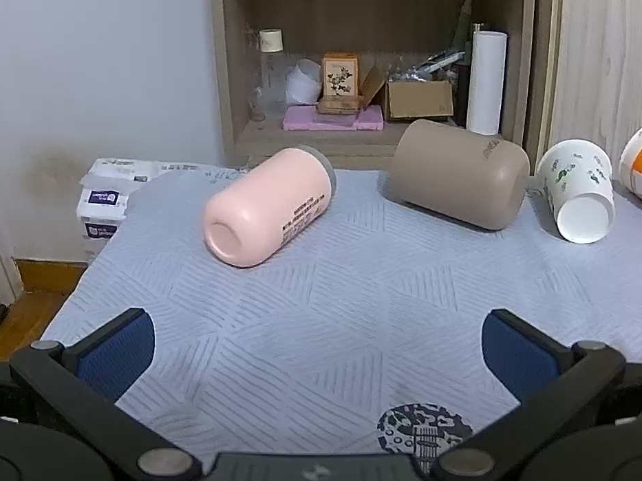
### If this photo were flipped top to bottom, would the taupe cup at (461, 174) appear to the left or right of the pink cup at (277, 199)?
right

### If a scanner moves across this frame right to left, which of the pink cup at (277, 199) or the taupe cup at (461, 174) gets scanned earlier?
the taupe cup

